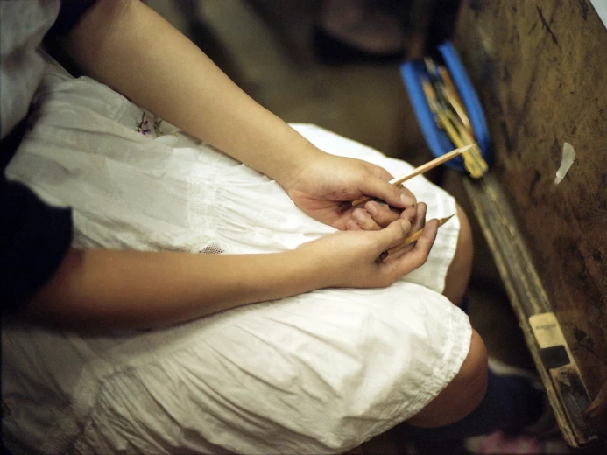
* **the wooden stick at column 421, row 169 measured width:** 8 mm
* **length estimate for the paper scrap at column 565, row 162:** 45 mm
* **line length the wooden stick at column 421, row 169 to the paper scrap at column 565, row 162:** 156 mm
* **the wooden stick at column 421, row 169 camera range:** 675 mm
